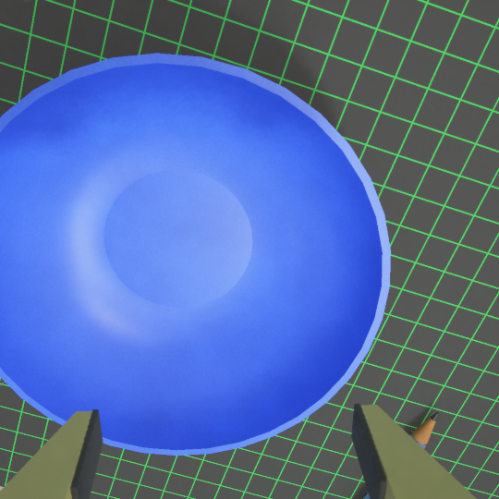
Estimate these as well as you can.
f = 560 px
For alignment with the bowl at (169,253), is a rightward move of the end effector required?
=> No.
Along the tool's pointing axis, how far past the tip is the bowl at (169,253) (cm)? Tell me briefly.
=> Roughly 12.4 centimetres.
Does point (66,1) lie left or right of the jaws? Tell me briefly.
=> Confirmed: left.
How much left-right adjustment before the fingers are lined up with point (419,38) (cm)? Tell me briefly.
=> 7.7 centimetres to the right, approximately.
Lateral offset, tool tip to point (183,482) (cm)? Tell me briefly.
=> It comes to 2.0 centimetres to the left.
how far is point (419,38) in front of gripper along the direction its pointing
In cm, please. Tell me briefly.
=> Still 12.8 centimetres.
